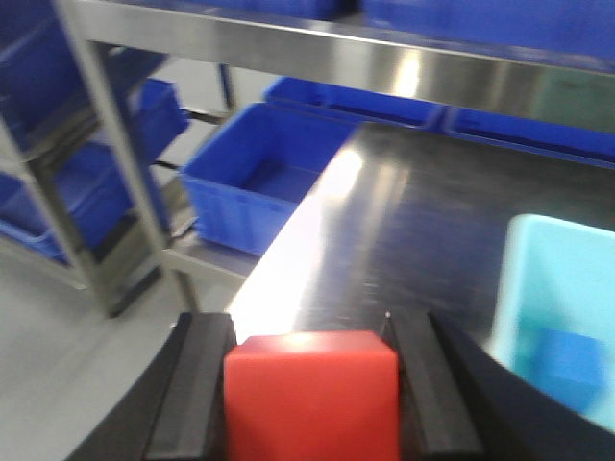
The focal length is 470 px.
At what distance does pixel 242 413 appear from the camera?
0.090m

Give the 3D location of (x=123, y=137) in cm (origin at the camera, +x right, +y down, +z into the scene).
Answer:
(-31.5, -13.0, 81.3)

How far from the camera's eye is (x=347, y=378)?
92 millimetres

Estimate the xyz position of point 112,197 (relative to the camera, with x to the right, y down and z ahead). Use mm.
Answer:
(-533, -45, 1302)

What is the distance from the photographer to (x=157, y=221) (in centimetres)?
91.8

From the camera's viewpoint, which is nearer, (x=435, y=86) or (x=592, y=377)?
(x=592, y=377)

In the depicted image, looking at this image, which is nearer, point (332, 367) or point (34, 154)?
point (332, 367)

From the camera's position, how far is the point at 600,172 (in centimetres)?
49.0

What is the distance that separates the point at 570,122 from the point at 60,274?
124.4cm

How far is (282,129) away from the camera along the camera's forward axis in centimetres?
112.8

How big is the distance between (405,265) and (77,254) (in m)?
0.977

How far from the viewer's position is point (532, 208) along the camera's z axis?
456mm

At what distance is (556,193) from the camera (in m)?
0.470

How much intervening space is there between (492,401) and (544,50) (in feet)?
1.654

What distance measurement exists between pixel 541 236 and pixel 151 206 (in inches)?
28.99

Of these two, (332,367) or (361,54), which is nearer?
(332,367)

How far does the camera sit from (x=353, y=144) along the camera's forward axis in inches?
22.13

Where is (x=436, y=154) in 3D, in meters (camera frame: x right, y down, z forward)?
(0.144, -0.067, 0.533)

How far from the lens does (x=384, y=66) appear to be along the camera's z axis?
0.534 meters

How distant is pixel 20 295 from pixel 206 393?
62.04 inches

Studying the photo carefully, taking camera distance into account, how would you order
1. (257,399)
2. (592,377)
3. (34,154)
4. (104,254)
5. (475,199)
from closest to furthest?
(257,399), (592,377), (475,199), (34,154), (104,254)

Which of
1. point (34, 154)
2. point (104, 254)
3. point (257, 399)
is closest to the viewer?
point (257, 399)

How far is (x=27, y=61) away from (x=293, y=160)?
59.8cm
